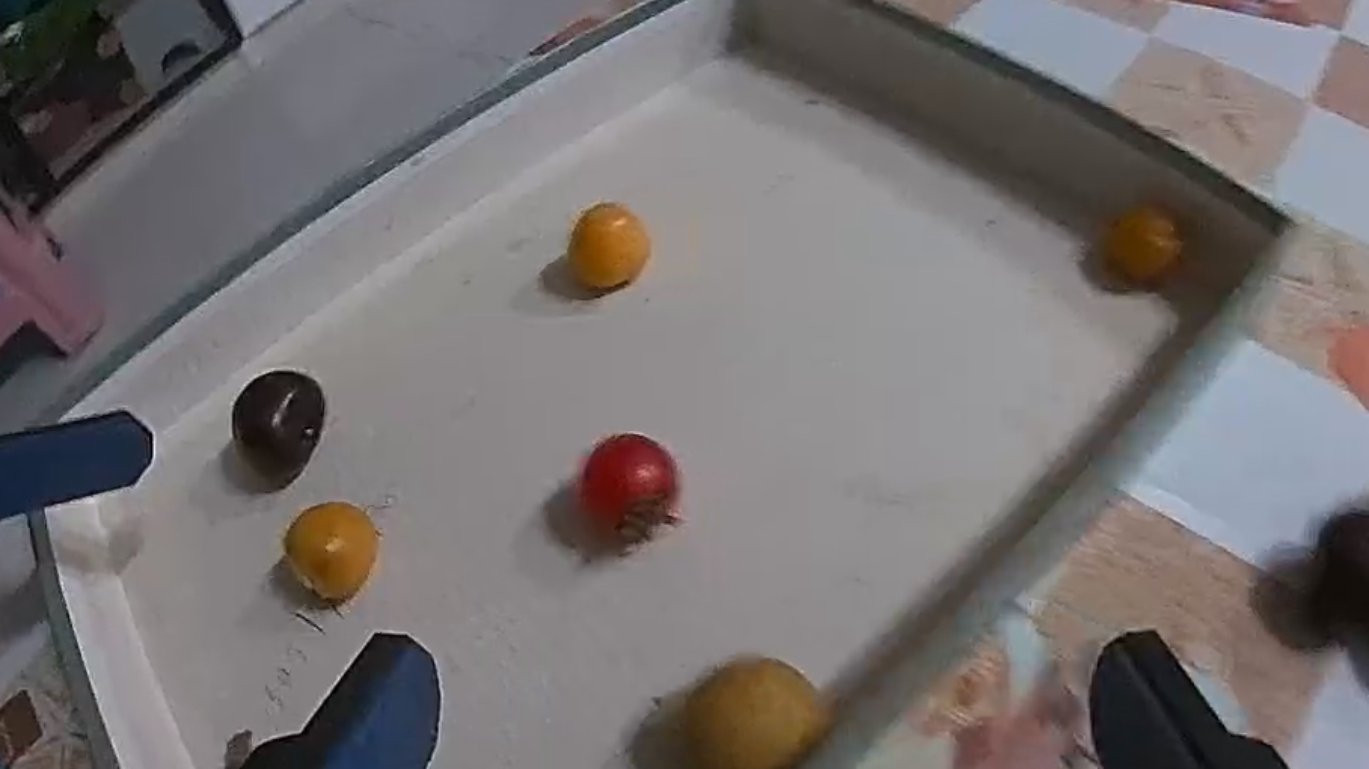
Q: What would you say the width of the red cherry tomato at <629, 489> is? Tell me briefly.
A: 2.2 centimetres or so.
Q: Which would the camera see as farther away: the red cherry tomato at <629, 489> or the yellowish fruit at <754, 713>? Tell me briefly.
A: Looks like the red cherry tomato.
